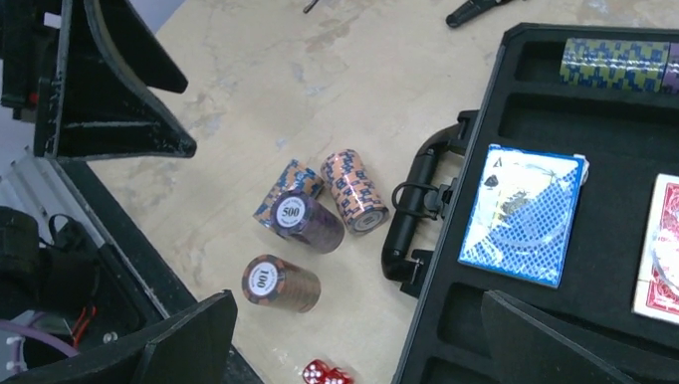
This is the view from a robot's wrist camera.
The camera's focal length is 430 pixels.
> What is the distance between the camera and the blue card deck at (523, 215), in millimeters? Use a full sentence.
The depth of the blue card deck at (523, 215) is 280 millimetres.
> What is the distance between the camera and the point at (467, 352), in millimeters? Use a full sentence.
The depth of the point at (467, 352) is 277 millimetres.
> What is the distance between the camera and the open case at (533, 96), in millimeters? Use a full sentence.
The depth of the open case at (533, 96) is 326 millimetres.
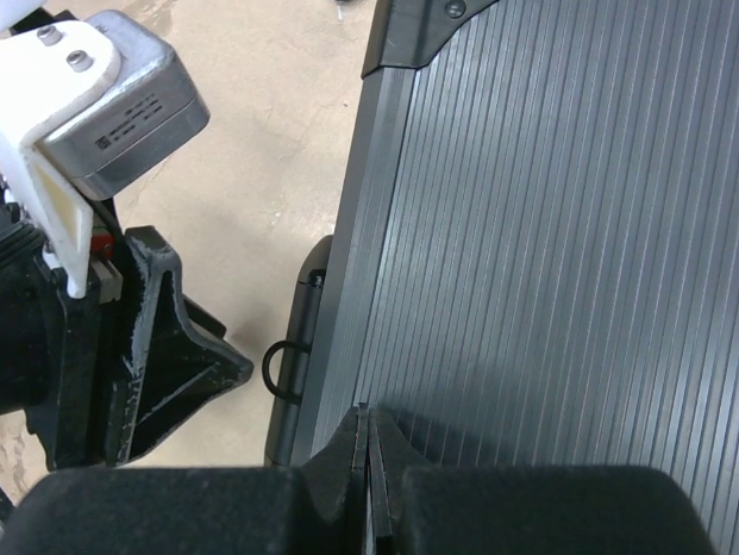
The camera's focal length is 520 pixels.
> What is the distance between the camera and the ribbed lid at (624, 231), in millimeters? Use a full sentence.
The depth of the ribbed lid at (624, 231) is 132 millimetres.
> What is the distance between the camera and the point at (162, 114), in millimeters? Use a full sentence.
The depth of the point at (162, 114) is 138 millimetres.
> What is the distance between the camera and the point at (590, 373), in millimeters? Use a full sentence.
The depth of the point at (590, 373) is 132 millimetres.
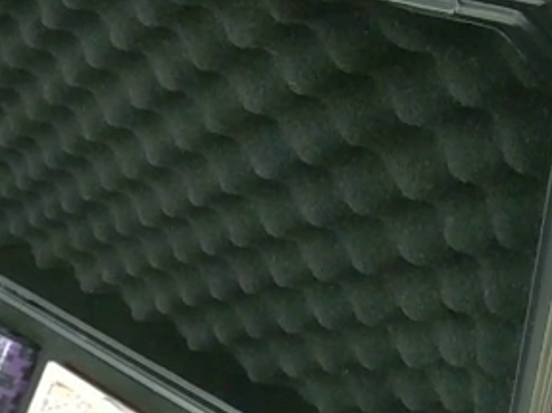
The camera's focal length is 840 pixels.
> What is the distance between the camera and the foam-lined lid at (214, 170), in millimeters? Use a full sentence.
The depth of the foam-lined lid at (214, 170) is 279 millimetres.
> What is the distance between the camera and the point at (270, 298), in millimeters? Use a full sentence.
The depth of the point at (270, 298) is 309 millimetres.
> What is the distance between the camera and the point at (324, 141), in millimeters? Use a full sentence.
The depth of the point at (324, 141) is 240 millimetres.
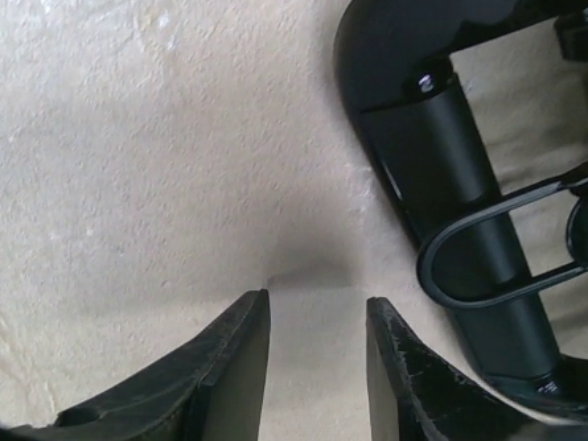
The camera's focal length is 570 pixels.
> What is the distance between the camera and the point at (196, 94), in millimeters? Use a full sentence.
The depth of the point at (196, 94) is 135 millimetres.
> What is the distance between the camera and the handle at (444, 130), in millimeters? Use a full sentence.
The depth of the handle at (444, 130) is 118 millimetres.
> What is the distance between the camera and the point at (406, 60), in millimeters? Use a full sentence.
The depth of the point at (406, 60) is 110 millimetres.
